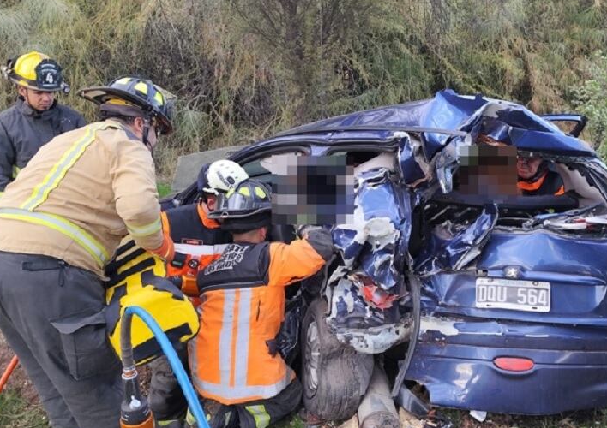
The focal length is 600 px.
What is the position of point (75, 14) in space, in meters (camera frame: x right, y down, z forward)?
(-3.28, -2.89, 8.98)

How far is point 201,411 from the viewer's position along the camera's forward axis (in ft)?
7.15

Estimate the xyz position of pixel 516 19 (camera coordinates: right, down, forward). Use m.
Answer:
(3.24, -2.96, 9.15)

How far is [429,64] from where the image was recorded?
9.11 m

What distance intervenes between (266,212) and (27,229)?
111 centimetres

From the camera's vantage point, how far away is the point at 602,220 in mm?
2875

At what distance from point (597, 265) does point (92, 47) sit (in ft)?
26.7

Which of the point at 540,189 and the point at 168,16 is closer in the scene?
the point at 540,189

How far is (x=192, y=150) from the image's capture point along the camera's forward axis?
29.2ft

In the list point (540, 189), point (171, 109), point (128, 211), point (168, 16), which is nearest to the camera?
point (128, 211)

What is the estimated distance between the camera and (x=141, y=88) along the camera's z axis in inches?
113

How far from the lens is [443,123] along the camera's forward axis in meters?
2.98

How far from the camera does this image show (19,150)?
13.7 feet

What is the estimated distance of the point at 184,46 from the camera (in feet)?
30.0

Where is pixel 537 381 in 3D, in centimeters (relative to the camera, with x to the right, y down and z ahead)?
(104, 74, 261)

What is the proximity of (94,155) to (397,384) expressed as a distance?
1707mm

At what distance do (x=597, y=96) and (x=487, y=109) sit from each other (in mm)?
2789

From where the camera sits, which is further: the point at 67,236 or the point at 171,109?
the point at 171,109

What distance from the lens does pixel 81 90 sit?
2.96m

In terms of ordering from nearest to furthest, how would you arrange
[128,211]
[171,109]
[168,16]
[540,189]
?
[128,211] → [171,109] → [540,189] → [168,16]

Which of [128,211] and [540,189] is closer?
[128,211]

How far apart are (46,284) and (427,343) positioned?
1.68 metres

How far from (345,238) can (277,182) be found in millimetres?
770
